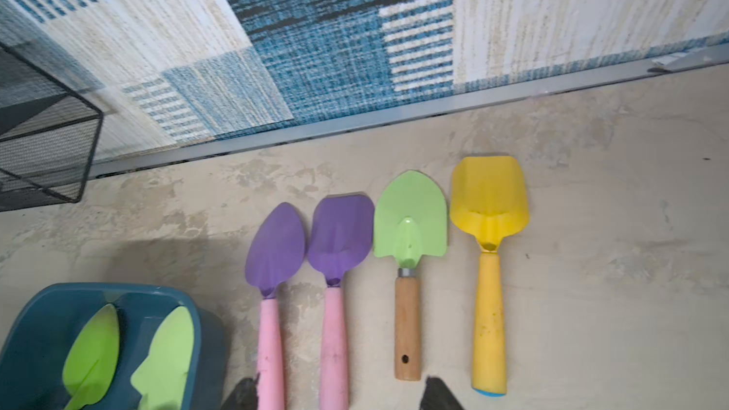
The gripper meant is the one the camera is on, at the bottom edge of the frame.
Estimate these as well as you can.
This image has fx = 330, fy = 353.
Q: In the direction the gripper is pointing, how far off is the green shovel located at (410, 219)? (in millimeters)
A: 226
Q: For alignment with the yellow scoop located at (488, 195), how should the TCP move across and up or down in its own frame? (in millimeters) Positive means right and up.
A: 133, -30
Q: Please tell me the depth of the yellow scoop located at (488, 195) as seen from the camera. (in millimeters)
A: 300
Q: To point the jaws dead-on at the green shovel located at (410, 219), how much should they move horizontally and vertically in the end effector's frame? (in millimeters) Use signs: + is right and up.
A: 66, -59
